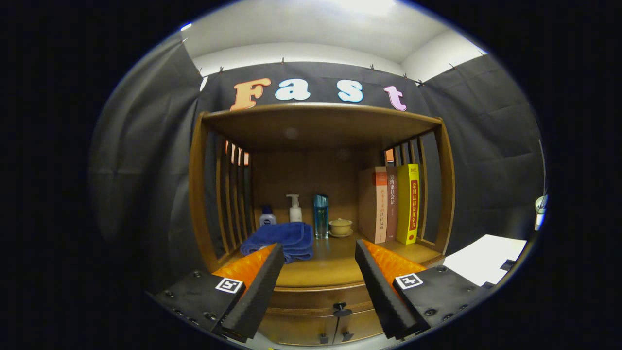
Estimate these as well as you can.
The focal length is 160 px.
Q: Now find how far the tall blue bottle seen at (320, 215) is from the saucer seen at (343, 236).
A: I'd say 12.0 centimetres.
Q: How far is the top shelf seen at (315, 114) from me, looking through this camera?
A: 29.3 centimetres, roughly.
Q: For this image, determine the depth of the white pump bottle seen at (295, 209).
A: I'd say 56.7 centimetres.
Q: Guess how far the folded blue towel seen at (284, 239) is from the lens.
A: Depth: 38.4 centimetres.
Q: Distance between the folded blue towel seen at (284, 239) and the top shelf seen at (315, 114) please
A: Roughly 34.7 centimetres.
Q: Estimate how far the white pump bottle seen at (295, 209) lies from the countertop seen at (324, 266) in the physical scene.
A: Roughly 28.2 centimetres in a straight line.
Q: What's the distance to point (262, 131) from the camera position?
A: Around 36.3 centimetres.
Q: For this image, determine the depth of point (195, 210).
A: Roughly 23.7 centimetres from the viewpoint.
